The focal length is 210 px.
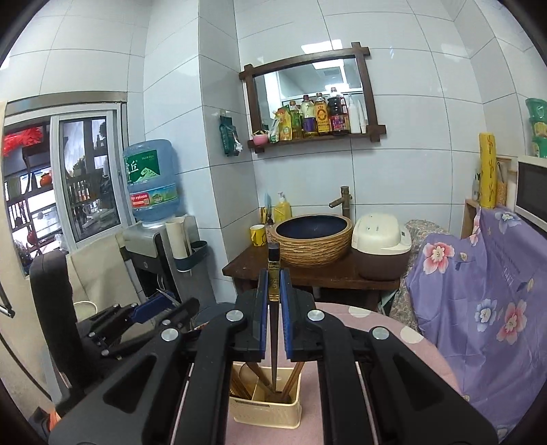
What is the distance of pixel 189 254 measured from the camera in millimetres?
884

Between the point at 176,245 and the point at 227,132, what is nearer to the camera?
the point at 176,245

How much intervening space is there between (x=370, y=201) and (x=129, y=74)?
1.650 m

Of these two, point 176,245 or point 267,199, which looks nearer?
point 176,245

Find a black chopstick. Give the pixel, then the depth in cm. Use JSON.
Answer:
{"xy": [273, 270], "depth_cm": 12.1}

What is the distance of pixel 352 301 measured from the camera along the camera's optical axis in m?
0.835

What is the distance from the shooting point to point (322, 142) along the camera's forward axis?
3.516 ft

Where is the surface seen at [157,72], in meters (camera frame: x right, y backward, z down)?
(-0.687, -0.870, -0.883)

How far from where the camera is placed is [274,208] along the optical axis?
4.020 ft

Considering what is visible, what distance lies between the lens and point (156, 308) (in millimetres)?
180

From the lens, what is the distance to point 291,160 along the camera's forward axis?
117.1 cm

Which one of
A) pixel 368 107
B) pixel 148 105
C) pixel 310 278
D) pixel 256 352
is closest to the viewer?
pixel 256 352

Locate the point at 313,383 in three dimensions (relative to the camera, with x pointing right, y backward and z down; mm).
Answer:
(89, -361, 361)

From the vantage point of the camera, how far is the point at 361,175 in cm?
104.4

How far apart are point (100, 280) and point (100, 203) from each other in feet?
1.375

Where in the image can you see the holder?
(267, 407)

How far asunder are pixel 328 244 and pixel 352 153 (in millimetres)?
544

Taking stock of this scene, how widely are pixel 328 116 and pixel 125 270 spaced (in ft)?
4.429

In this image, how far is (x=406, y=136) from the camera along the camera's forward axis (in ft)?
2.873
